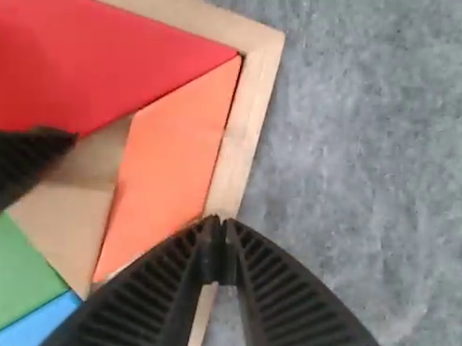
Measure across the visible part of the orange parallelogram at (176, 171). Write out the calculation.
True span ≈ 2.7 cm
Opposite edges: (122, 157), (210, 181)
Span in the image = √((210 − 122)² + (181 − 157)²) = 91 px
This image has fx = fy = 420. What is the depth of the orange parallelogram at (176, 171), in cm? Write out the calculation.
Depth = focal length × true span / span in the image = 420 × 2.7 / 91 = 12.5 cm
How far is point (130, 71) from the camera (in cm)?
11.9
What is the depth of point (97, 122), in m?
0.118
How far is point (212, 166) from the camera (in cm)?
12.9
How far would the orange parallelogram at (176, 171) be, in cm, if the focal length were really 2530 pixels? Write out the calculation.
Depth = focal length × true span / span in the image = 2530 × 2.7 / 91 = 75.1 cm
